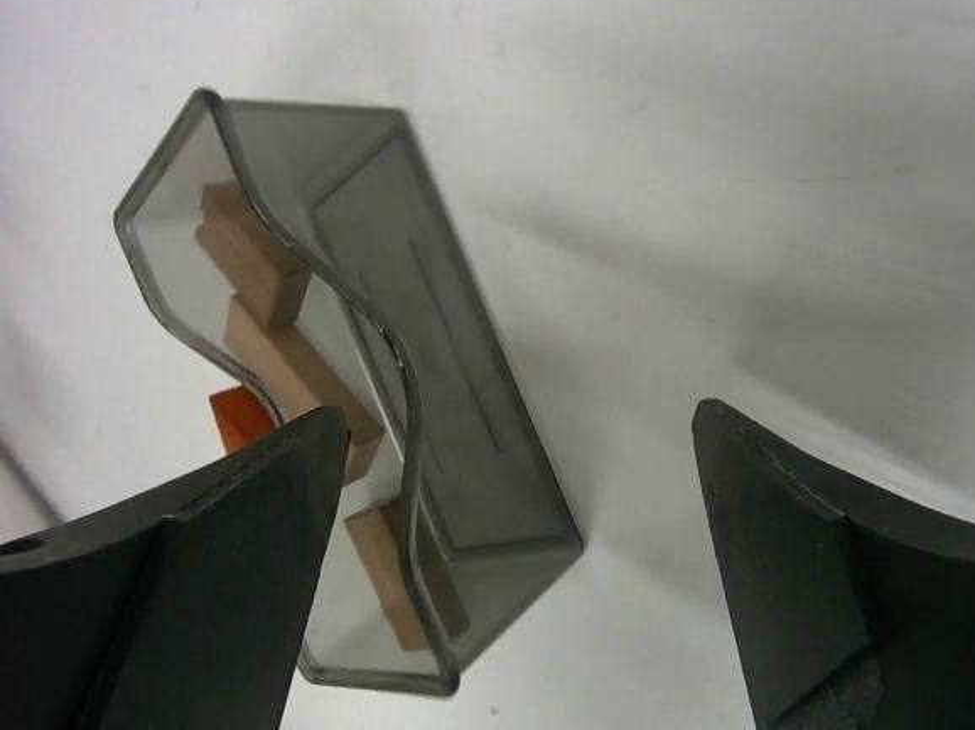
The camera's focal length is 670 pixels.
Lateral shift needed to align the end effector with the translucent dark grey bin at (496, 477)? I need it in centimetres. Reply in plain English. For the translucent dark grey bin: 1.0 cm to the left.
How far must the end effector move forward until its tips are level with the translucent dark grey bin? I need it in centimetres. Tell me briefly. 2.5 cm or so.
